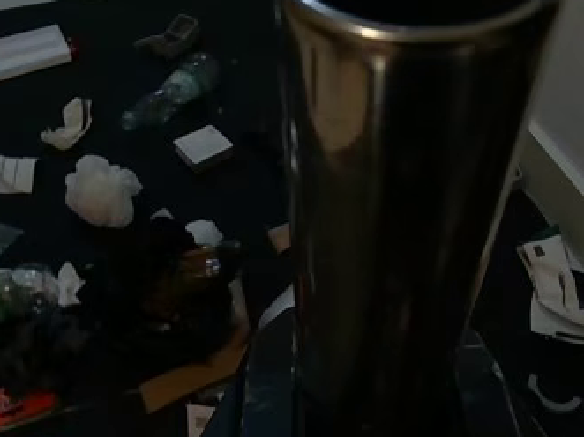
(1) Depth to the point at (136,127), please.
Solution: 43.7 inches.
(2) I'd like the distance from the camera to the point at (74,302).
Solution: 33.9 inches.
(3) How far away from the viewer does the point at (182,41) sit?
Solution: 49.4 inches.
(4) The point at (239,187) closer than the point at (180,434)?
Solution: No.
(5) Would the point at (163,226) be farther from the viewpoint than the point at (249,124)?
Solution: No.
